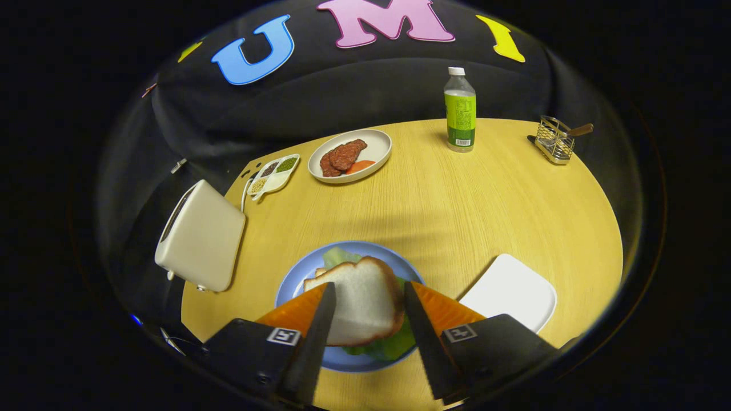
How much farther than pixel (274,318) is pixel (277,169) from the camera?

Close to 39.1 cm.

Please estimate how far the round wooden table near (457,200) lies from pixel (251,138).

roughly 75.8 cm

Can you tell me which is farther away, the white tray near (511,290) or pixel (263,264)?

Pixel (263,264), I'd say.

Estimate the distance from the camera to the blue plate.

Its depth is about 21.1 cm.

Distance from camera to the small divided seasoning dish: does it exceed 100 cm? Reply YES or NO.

NO

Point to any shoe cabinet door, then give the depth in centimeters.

I can't spot any shoe cabinet door.

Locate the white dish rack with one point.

I can't spot any white dish rack.

